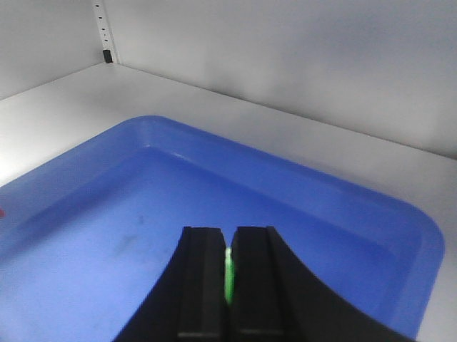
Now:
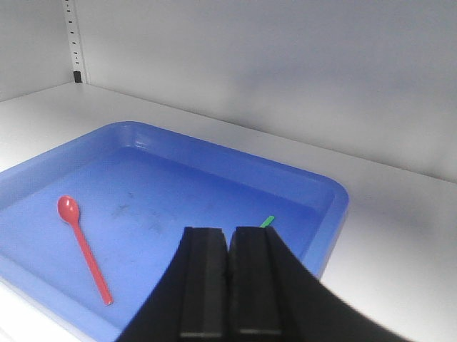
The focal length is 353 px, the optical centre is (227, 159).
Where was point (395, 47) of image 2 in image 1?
out of view
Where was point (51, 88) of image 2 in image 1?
[79, 72]
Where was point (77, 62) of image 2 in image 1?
[106, 39]
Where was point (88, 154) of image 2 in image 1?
[99, 162]
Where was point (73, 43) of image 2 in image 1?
[100, 17]
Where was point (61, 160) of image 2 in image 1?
[63, 172]
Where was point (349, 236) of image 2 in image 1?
[444, 298]
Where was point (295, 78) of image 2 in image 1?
[363, 50]
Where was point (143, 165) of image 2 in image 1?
[163, 174]
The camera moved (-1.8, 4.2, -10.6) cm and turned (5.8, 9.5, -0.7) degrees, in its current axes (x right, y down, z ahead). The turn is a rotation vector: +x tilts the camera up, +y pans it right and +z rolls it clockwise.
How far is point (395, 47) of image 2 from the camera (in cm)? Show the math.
Match in image 1: out of view, so can't triangulate
Depth by eye: about 43.0 cm
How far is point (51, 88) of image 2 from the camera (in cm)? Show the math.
Match in image 1: (79, 72)
Lens distortion: small
Without the rotation = (79, 72) rotated by (-5.8, -9.5, 0.7) degrees = (9, 101)
Shift in x = 9 - 51 = -42 px
Pixels from centre = 9 - 227 = -218 px
Depth = (focal length * move right - pixels from centre * move ahead) / shift = (353 * (-1.8) - (-218) * (-10.6)) / (-42) = (-635.4 - 2310.8) / (-42) = -2946.2 / (-42) = 70.1 cm
